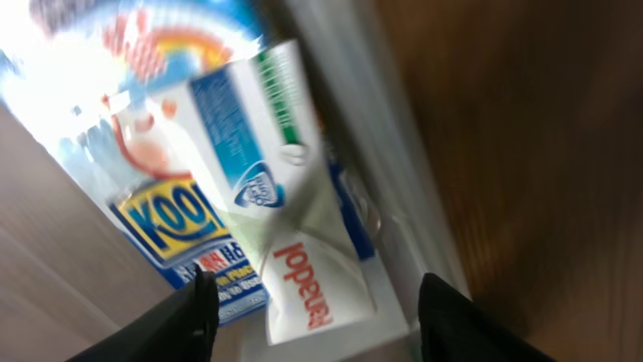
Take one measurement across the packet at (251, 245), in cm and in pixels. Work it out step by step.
True span ≈ 12.7 cm
Endpoints: (201, 77), (281, 342)
Span in the image = √((281 - 201)² + (342 - 77)²) = 277 px
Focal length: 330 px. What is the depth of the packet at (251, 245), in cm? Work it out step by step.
Distance from the camera = focal length · true span / span in the image = 330 · 12.7 / 277 = 15.1 cm
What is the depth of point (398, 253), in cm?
21.9
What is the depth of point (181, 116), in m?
0.136
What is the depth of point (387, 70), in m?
0.170
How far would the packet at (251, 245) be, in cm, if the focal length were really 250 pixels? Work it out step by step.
Distance from the camera = focal length · true span / span in the image = 250 · 12.7 / 277 = 11.5 cm
